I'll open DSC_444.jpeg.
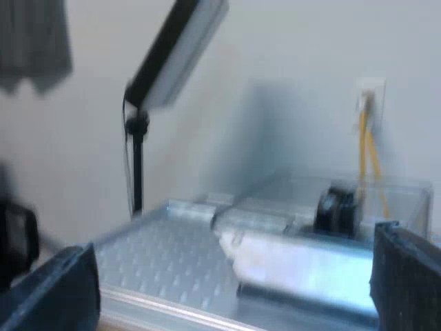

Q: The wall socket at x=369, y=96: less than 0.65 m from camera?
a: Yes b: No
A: b
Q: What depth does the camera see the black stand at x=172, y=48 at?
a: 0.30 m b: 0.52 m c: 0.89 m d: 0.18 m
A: c
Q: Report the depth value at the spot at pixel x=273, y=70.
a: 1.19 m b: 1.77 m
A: a
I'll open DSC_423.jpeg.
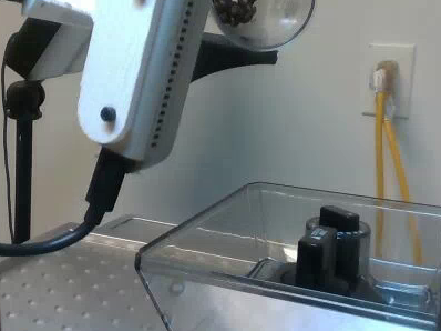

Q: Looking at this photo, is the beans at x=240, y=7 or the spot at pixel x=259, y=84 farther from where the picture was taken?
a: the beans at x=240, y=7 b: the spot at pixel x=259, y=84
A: b
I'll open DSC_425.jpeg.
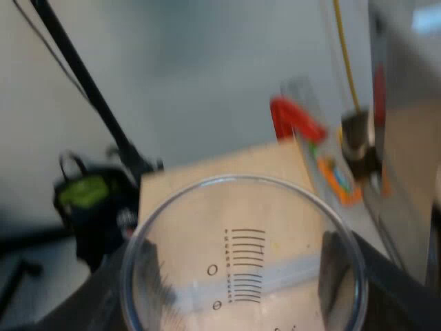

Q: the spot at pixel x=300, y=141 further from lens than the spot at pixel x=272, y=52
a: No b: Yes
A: a
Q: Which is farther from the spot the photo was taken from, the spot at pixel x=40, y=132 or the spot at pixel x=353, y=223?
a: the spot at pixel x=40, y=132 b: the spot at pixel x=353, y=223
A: a
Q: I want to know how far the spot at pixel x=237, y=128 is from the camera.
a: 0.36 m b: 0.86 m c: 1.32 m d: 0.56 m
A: c
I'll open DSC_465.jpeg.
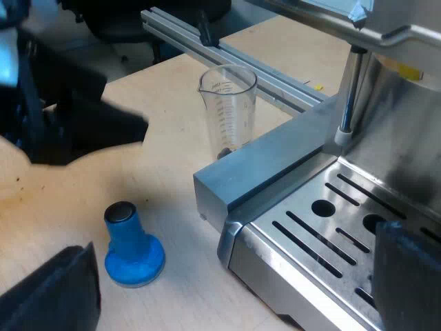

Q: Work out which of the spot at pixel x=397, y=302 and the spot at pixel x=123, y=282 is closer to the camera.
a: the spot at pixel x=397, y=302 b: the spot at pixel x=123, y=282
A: a
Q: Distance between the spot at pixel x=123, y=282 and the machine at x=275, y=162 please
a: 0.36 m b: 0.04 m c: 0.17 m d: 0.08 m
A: c
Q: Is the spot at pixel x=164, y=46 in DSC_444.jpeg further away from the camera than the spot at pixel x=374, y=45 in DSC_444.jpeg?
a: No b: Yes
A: a
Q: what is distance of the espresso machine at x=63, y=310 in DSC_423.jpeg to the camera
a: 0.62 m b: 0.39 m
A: b
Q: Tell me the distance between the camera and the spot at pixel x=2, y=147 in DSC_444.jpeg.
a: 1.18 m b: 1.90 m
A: b
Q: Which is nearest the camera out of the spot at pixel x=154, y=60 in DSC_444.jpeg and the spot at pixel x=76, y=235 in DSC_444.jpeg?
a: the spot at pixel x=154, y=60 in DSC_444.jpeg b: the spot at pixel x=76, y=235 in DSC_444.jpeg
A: a
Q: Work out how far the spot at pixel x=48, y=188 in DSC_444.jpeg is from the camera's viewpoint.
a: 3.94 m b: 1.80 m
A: b
